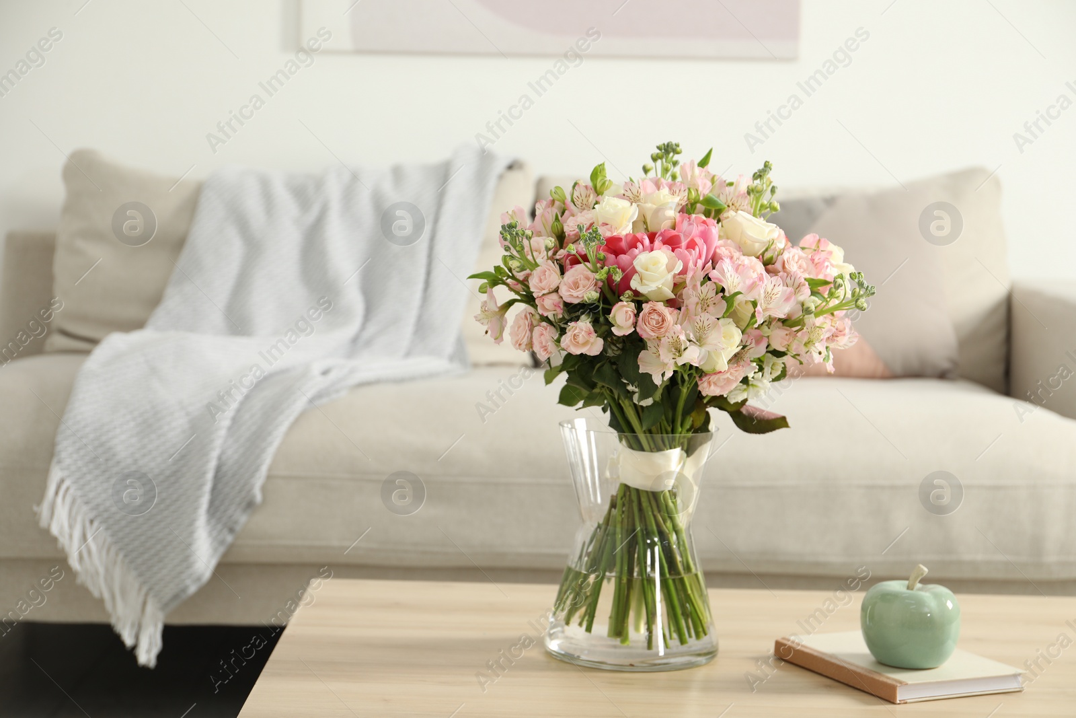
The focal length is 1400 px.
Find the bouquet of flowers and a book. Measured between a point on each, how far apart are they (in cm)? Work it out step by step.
Bouquet of flowers: pixel (666, 336), depth ≈ 114.8 cm
Book: pixel (890, 678), depth ≈ 118.1 cm
Difference in the image plane ≈ 34.6 cm
Depth difference = 118.1 − 114.8 = 3.3 cm
Distance = √(difference in the image plane² + depth difference²) = √(34.6² + 3.3²) = 34.8 cm
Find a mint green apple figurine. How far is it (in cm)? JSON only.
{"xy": [910, 622], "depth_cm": 119.8}
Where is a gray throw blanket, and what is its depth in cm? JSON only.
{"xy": [254, 363], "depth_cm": 207.3}
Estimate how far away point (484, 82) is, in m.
2.86
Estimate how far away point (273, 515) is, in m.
1.85
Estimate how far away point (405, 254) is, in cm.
244.5
